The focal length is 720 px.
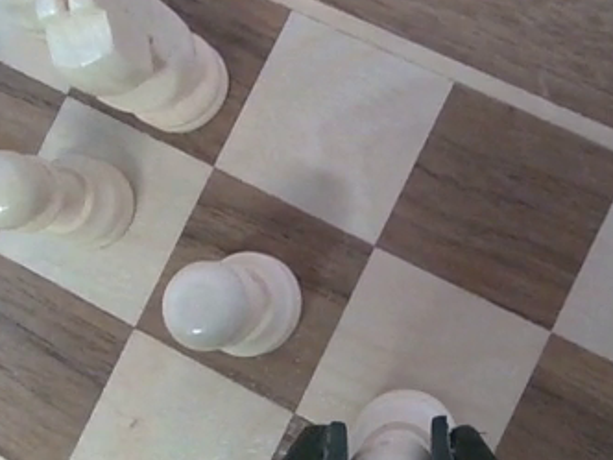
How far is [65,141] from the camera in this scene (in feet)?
0.427

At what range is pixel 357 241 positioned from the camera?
117mm

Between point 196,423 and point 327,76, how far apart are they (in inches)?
2.40

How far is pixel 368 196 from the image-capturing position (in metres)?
0.117

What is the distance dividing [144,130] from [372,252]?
0.045m

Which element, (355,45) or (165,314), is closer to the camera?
(165,314)

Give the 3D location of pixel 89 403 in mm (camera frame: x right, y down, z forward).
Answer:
(-36, 29, 125)

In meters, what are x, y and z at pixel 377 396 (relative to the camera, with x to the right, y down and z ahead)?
(0.011, 0.026, 0.114)

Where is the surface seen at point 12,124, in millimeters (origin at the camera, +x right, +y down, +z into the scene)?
(-52, -19, 133)

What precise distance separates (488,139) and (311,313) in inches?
1.58

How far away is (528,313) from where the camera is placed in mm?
110

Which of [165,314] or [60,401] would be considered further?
[60,401]

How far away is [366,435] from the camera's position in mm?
103

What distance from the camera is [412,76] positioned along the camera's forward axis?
4.61 inches

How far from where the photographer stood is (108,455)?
0.405ft

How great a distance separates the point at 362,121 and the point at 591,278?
4.4 centimetres

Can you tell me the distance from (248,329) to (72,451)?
46mm

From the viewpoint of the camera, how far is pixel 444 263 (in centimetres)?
11.3

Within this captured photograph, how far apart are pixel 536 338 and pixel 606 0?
0.181 feet

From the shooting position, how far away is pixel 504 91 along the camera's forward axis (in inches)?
4.46
